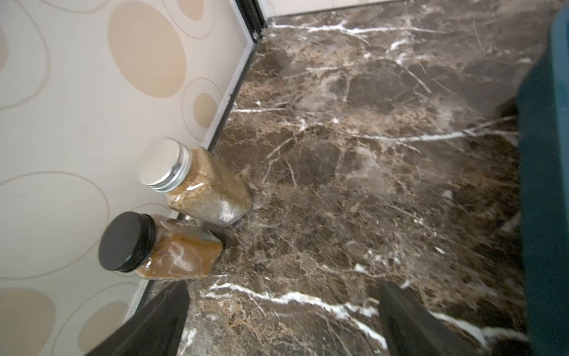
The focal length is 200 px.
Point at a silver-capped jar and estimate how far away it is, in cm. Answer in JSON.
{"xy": [200, 182], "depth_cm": 17.4}
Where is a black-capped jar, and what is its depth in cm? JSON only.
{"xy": [166, 246], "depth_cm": 17.1}
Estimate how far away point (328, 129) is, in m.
0.253
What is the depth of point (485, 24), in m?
0.237
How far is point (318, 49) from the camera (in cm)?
31.0
